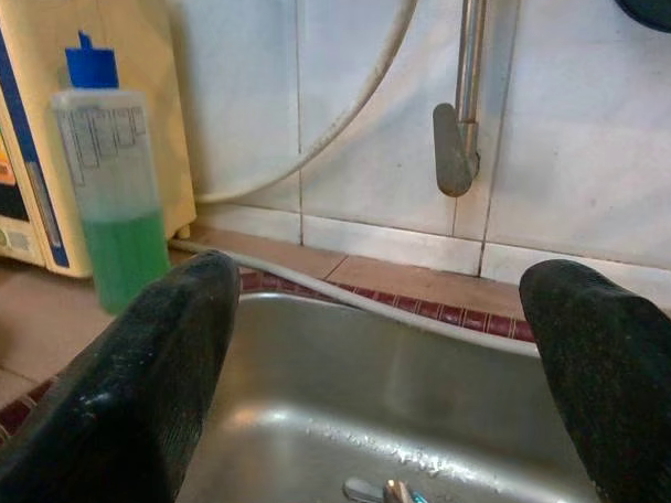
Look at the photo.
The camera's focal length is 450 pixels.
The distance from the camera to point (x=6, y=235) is 38.6 centimeters.
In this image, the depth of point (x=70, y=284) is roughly 40.1 centimeters.
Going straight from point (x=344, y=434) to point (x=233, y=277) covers 37.0 centimeters.
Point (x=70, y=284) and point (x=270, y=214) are 20.2 centimeters apart.
